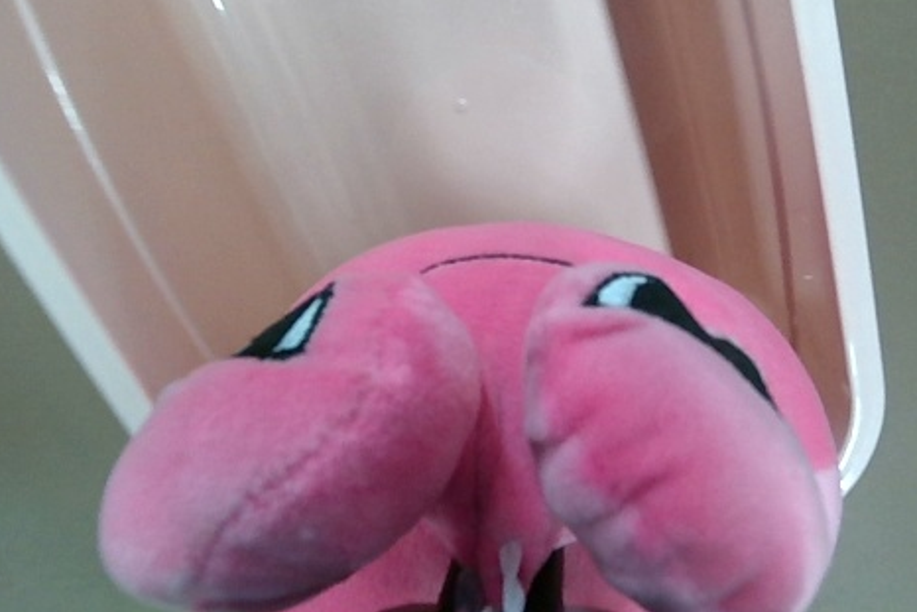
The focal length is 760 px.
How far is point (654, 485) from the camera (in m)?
0.120
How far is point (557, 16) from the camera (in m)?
0.328
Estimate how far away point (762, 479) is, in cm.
12.0
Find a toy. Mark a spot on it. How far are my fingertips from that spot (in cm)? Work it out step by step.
Where the fingertips would meet: pixel (515, 579), depth ≈ 16.4 cm
Toy: pixel (492, 396), depth ≈ 14.9 cm
Forward = object depth − fingertip depth = 14.9 − 16.4 = -1.5 cm
Right of the fingertips ≈ -0.3 cm
Down from the fingertips ≈ -4.1 cm
Total distance = √(forward² + right² + down²) = √((-1.5)² + (-0.3)² + (-4.1)²) = 4.4 cm
